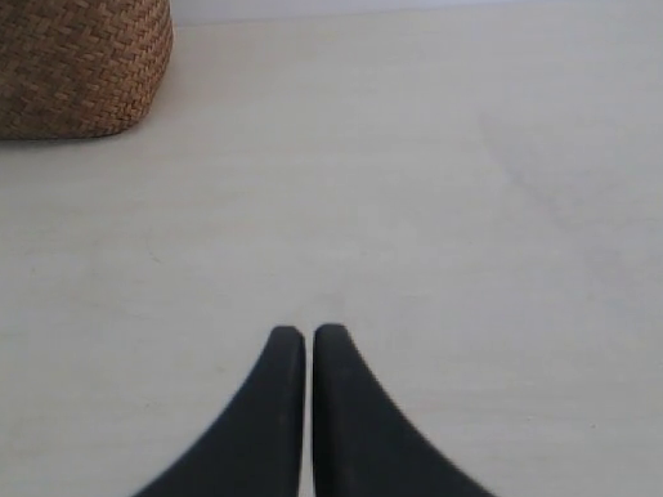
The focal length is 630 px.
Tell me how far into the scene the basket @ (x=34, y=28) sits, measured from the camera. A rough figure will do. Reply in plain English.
The camera is separated from the basket @ (x=34, y=28) by 40 cm.
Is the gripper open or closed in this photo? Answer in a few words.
Closed, or very nearly
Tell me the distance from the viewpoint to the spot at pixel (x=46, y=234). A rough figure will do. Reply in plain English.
Measured from the camera, the spot at pixel (x=46, y=234) is 40 cm away.
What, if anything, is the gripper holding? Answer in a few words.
Nothing
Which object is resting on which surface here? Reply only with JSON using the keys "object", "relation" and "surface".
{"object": "brown woven basket", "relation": "on", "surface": "pale tabletop"}
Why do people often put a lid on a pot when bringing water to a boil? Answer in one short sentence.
A lid traps heat, so the water boils sooner.
